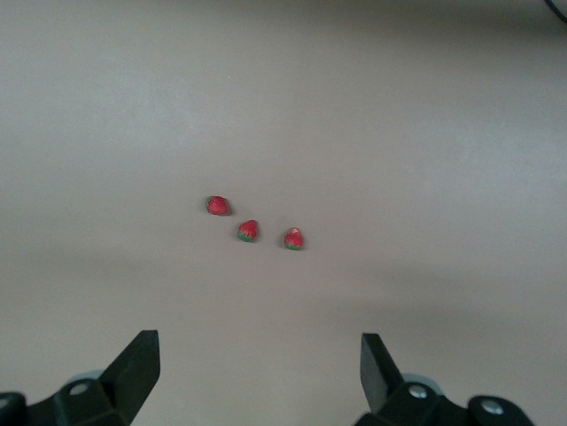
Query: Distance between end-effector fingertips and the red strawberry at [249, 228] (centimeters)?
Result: about 41.1 centimetres
